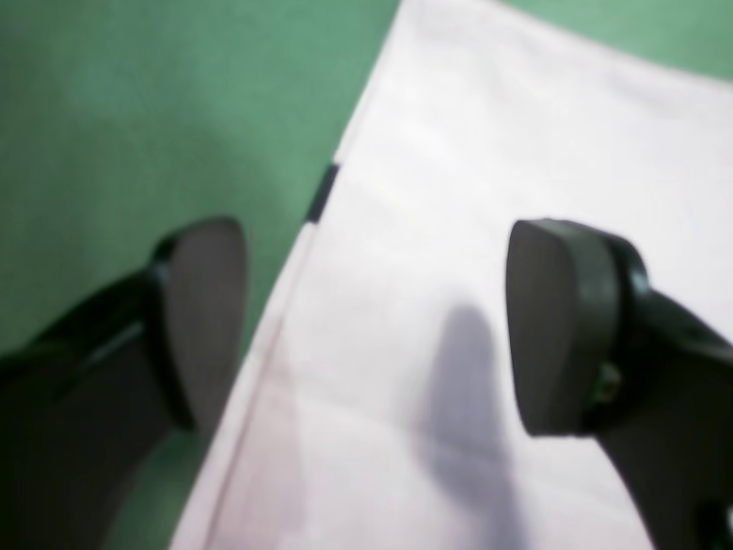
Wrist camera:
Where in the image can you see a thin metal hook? can't see any thin metal hook
Do you think the spot at pixel (726, 433) or the spot at pixel (688, 74) is closer to the camera? spot at pixel (726, 433)
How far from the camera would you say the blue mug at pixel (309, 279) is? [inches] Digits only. not in view
At which pixel can you see the table, and how far away, in inches? (5, 109), 6.4 inches
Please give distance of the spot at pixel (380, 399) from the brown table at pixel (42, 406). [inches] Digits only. not visible
